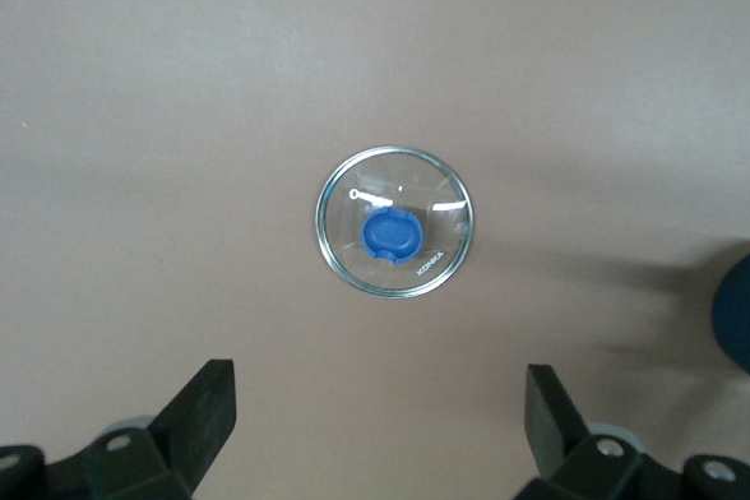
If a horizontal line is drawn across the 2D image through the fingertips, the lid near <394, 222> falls above it.
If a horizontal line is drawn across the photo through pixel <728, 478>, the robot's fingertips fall above it.
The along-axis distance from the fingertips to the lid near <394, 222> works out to 0.332 m.
